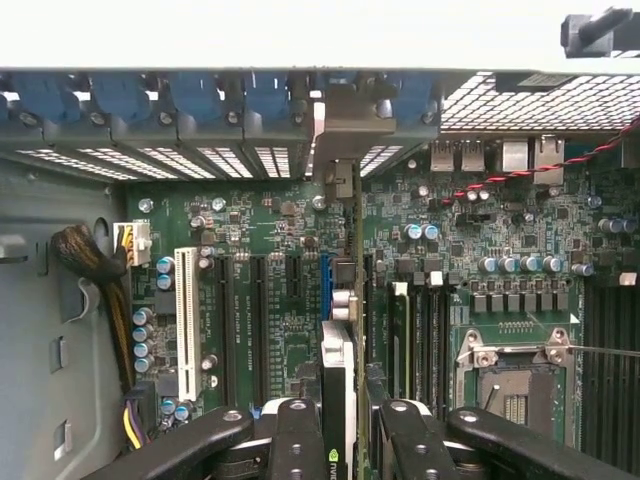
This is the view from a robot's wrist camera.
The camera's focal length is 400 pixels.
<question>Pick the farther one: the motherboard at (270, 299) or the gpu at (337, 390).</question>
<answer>motherboard</answer>
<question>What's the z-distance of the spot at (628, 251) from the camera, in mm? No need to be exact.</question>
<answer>245</answer>
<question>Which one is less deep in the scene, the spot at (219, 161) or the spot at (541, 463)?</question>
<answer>spot at (541, 463)</answer>
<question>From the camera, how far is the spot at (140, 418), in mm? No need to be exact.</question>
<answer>205</answer>
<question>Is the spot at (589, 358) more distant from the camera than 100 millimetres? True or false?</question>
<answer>True.</answer>
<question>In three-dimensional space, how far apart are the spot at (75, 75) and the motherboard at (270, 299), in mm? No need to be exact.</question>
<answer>152</answer>
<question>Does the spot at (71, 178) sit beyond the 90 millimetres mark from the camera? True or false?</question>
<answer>True.</answer>
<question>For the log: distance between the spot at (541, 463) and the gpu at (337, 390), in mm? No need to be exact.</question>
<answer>66</answer>
